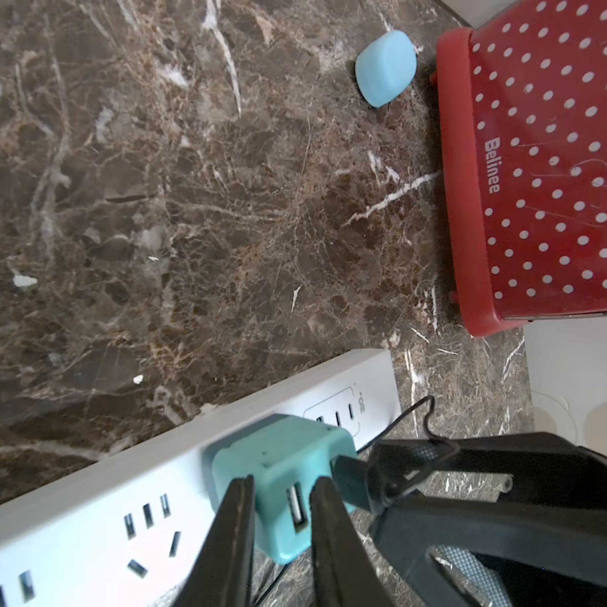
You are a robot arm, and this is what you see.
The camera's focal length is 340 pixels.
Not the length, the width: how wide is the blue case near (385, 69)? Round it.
6 cm
